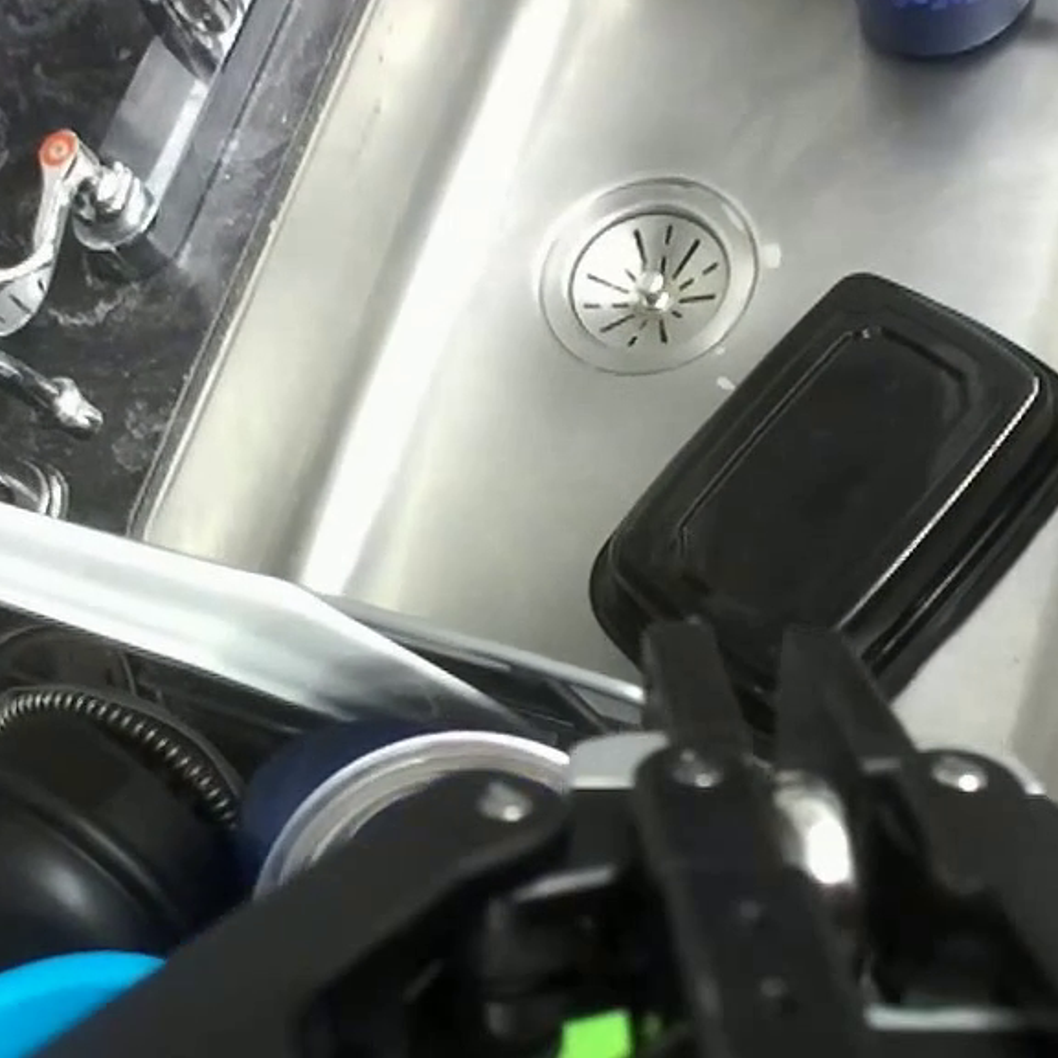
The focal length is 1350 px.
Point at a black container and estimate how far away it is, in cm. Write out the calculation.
Position in the image: (873, 476)
Edges: (721, 410), (963, 616)
Size in the image = √((963 − 721)² + (616 − 410)²) = 318 px
Actual size ≈ 14.9 cm
Depth = focal length × actual size ÷ size in the image = 1350 × 14.9 ÷ 318 = 63.3 cm
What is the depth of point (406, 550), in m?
0.717
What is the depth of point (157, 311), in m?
0.614
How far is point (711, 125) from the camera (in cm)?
74.5
